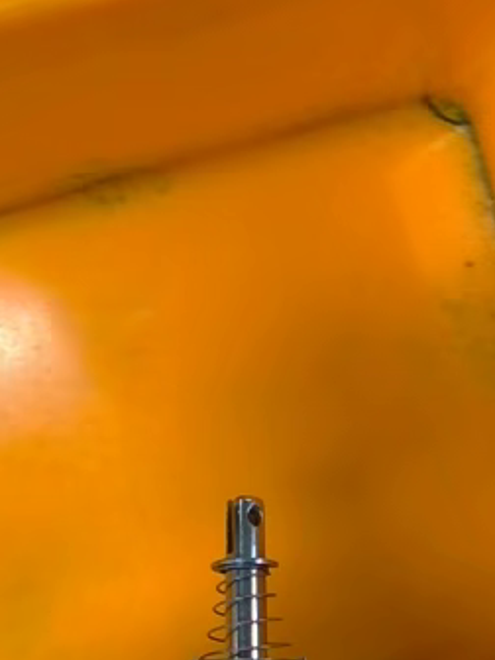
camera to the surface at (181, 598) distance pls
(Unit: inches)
6.1 inches.

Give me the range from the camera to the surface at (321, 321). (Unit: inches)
6.5 inches.

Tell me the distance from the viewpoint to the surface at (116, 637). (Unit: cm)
15.2 centimeters.

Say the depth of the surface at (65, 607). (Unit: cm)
15.2 centimeters.

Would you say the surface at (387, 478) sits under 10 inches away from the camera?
Yes.

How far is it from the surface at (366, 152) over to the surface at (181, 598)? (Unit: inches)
4.0 inches.

